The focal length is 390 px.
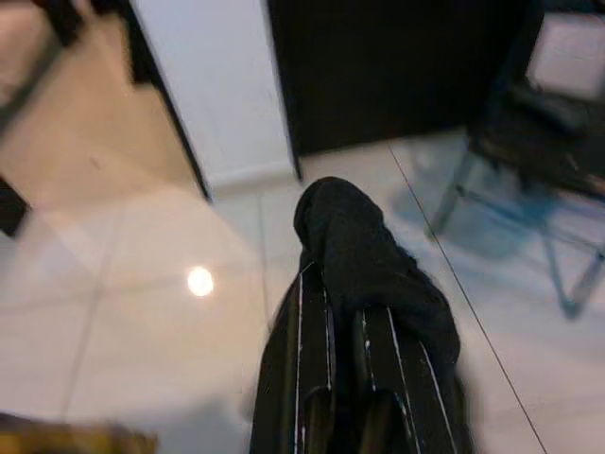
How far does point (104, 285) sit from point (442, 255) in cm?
93.3

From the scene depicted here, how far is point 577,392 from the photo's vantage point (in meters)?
0.828

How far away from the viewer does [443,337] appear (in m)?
0.071

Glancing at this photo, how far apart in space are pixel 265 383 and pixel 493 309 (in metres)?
1.023

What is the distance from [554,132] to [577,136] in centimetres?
4.6

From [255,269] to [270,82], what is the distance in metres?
0.508

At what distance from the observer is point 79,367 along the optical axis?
905 millimetres

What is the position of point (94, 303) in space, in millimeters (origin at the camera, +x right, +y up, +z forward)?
(-562, -206, 1021)

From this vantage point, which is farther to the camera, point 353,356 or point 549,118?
point 549,118

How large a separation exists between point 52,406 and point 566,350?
1167mm

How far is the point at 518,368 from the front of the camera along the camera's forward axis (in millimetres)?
862

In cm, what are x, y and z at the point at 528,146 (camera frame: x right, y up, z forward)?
(49.9, 17.8, 85.5)

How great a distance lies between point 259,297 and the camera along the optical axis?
100.8cm

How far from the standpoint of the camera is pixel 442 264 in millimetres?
1033

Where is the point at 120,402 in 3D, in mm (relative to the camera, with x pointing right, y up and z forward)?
(-409, -391, 848)

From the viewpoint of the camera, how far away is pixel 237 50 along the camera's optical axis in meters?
0.964

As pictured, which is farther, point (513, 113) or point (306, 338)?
point (513, 113)

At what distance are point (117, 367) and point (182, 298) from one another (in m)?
0.217

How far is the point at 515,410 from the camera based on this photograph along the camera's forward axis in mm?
812

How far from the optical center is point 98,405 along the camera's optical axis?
2.779 ft
